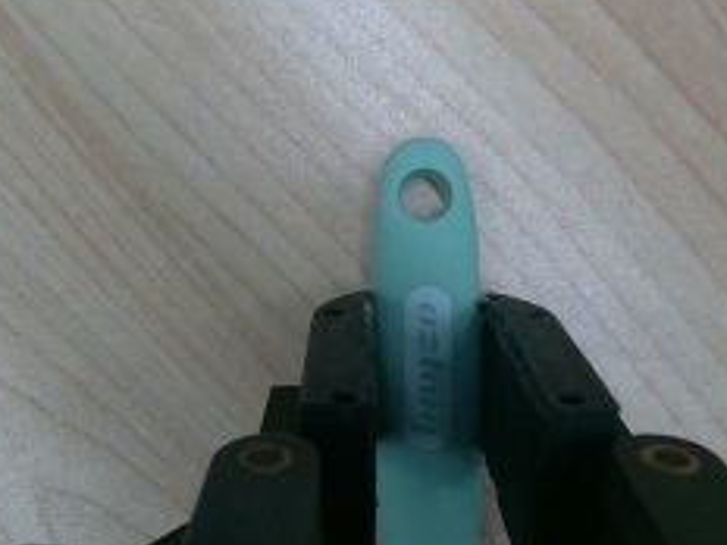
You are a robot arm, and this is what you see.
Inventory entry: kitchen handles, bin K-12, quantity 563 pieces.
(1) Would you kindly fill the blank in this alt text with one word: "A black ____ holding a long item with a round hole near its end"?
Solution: Gripper
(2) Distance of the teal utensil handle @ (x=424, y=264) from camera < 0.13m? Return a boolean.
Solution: True
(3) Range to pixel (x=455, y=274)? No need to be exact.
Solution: About 0.09m.
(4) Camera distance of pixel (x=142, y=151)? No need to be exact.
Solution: The depth is 0.11m.
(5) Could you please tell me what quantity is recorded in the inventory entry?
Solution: The recorded quantity is 563 pieces.
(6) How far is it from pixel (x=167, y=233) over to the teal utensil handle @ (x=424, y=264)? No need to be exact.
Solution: About 0.04m, straight-line.
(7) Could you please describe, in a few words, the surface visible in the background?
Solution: A pale wood-grain surface
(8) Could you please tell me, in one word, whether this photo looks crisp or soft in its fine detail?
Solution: Soft
